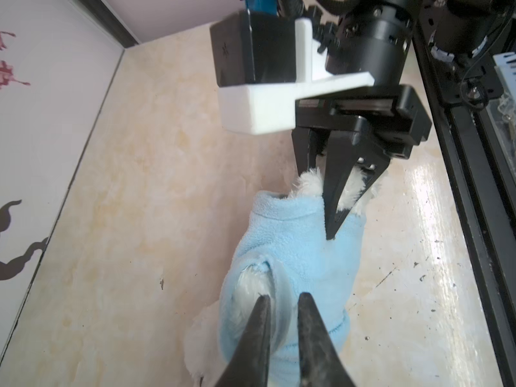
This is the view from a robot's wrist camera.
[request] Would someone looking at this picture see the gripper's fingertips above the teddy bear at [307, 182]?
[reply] No.
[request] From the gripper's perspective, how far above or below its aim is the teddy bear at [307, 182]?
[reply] 1.6 cm up.
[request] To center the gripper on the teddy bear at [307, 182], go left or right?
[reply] Right.
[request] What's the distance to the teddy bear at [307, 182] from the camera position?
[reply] 16.1 cm.
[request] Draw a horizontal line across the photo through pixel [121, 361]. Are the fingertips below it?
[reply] No.
